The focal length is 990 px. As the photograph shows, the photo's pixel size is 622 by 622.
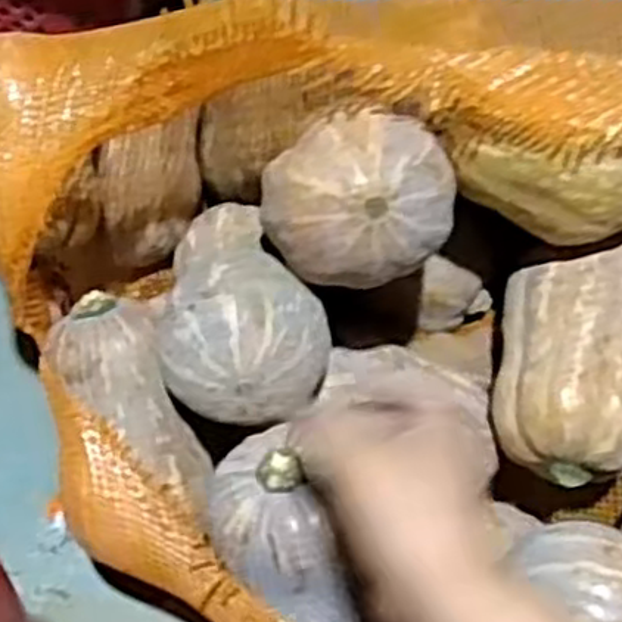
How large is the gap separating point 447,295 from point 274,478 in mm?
228

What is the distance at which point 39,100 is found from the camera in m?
0.572

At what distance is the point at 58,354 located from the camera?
59.1 cm

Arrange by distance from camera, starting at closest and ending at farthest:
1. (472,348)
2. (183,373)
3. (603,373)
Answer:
1. (183,373)
2. (603,373)
3. (472,348)

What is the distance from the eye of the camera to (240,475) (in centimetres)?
54.7

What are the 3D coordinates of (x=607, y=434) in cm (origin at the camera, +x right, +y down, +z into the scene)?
(17.6, 7.4, 61.9)

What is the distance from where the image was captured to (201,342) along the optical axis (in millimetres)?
549

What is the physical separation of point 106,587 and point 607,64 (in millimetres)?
493

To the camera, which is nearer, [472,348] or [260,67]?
[260,67]

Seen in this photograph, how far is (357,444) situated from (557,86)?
0.875 feet

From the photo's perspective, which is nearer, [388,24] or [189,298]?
[189,298]

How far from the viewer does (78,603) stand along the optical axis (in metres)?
0.717

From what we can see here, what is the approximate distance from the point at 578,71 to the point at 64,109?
0.296 m

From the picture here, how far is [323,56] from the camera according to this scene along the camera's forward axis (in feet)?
1.669

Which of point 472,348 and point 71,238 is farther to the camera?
point 472,348

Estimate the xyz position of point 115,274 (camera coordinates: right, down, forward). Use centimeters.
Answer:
(-14.2, -2.6, 69.8)

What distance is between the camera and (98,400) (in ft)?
1.925

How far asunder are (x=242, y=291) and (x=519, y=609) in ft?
0.798

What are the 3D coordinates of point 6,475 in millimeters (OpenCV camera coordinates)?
(-242, 131, 759)

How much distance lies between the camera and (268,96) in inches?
26.25

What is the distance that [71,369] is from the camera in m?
0.589

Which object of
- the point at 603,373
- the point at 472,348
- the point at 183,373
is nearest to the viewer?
the point at 183,373

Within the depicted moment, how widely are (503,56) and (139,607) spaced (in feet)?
1.504
